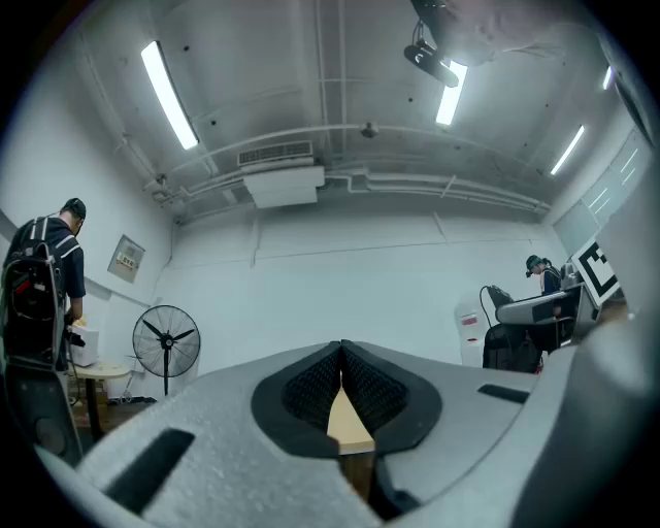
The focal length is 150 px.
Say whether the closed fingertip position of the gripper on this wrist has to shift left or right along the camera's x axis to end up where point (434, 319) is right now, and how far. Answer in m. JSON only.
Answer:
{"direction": "right", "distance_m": 1.083}

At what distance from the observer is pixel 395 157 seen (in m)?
1.813

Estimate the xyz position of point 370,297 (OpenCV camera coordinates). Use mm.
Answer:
(390, 358, 1602)

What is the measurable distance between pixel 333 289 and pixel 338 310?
0.238m

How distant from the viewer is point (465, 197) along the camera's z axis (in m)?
1.869

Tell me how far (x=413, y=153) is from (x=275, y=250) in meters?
2.389

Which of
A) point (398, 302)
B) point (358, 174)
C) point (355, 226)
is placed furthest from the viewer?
point (355, 226)

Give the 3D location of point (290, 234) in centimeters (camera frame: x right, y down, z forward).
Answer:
(-57.7, -38.8, 200.7)

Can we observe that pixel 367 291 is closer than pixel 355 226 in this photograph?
Yes

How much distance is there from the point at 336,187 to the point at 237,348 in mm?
2496

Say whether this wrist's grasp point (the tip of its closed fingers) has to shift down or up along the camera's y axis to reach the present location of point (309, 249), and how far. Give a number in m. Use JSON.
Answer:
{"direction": "up", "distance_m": 0.234}

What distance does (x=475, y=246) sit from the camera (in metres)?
1.866

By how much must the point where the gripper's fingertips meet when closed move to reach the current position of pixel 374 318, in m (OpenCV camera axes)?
(0.408, 0.499, 1.394)

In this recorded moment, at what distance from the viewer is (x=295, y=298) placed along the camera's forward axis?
1611 millimetres

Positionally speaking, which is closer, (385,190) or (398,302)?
(398,302)

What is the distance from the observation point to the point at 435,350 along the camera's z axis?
1.319 m

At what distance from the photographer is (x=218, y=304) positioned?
157.4cm

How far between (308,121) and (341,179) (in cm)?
93.2

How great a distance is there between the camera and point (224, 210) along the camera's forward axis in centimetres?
214.6

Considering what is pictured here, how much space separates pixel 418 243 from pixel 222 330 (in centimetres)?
259.7

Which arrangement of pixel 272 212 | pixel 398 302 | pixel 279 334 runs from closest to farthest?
pixel 279 334 < pixel 398 302 < pixel 272 212

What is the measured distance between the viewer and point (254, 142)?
5.047ft

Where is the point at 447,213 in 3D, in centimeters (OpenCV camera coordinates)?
(184.6, -81.3, 215.4)

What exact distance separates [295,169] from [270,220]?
86.3 centimetres

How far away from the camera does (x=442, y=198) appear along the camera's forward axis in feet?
7.643

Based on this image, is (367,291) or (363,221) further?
(363,221)

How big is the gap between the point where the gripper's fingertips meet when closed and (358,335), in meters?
1.492
